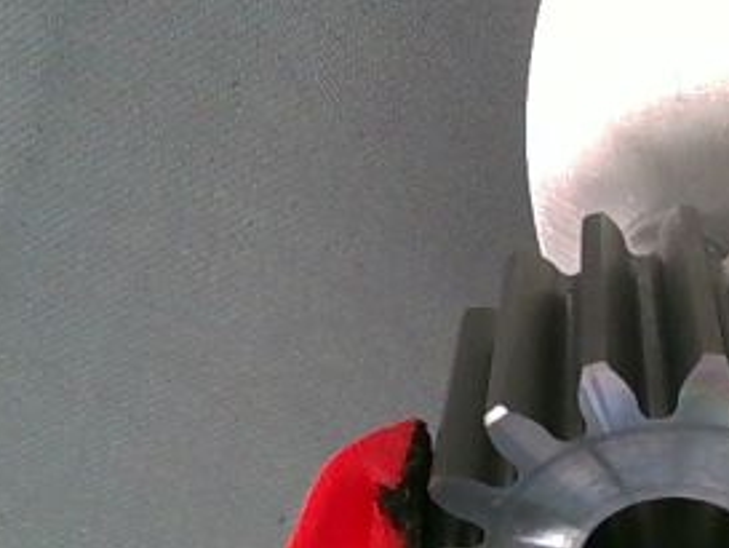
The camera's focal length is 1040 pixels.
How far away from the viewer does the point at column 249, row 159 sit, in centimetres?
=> 14.3 cm
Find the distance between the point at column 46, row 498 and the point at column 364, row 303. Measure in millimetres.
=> 67 mm
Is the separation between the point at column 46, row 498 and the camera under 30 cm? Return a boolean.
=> true
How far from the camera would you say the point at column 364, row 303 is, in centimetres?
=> 14.6 cm
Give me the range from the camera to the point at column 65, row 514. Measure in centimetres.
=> 17.8 cm
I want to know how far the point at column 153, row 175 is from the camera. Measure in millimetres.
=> 148 mm
